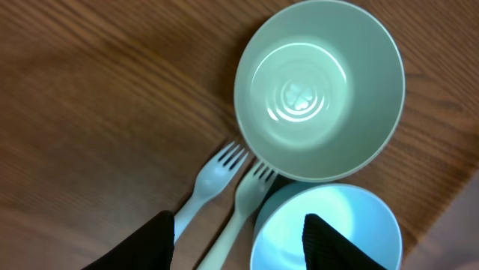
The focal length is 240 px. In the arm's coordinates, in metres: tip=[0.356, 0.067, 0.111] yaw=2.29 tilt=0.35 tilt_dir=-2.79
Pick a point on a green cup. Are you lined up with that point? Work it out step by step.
Green cup: at (319, 82)
Going straight down, the gripper lands at: (222, 158)
Gap right in the image ≈ 0.082 m
Gap up in the image ≈ 0.064 m
Image right, in the arm's axes = (cos(yaw), sin(yaw)) = (cos(2.29), sin(2.29)) = (-0.659, 0.752)
Image up, in the arm's axes = (-sin(yaw), cos(yaw)) = (-0.752, -0.659)
Move = gap right × image right + gap up × image up = 0.082 × (-0.659, 0.752) + 0.064 × (-0.752, -0.659) = (-0.102, 0.019) m
New position = tip + move = (0.356, 0.067) + (-0.102, 0.019) = (0.254, 0.086) m
Distance to move = √((-0.102)² + 0.019²) = 0.104 m
Lined up (within 0.02 m)? 0.104 ≥ 0.02, so no
